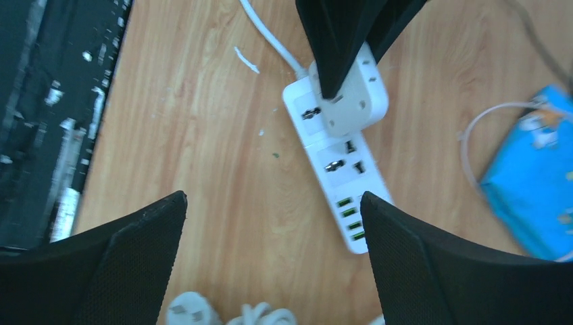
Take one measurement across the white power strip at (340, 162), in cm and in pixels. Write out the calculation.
Physical size ≈ 5.2 cm
Opposite edges: (315, 173), (369, 150)
Size in the image = √((369 - 315)² + (173 - 150)²) = 59 px
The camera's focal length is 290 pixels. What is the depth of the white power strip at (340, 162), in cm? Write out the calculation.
Distance = focal length × physical size / size in the image = 290 × 5.2 / 59 = 25.6 cm
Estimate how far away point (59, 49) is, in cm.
24.8
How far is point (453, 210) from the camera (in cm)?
30.6
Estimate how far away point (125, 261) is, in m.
0.09
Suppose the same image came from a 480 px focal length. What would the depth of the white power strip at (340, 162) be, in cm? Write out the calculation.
Distance = focal length × physical size / size in the image = 480 × 5.2 / 59 = 42.3 cm
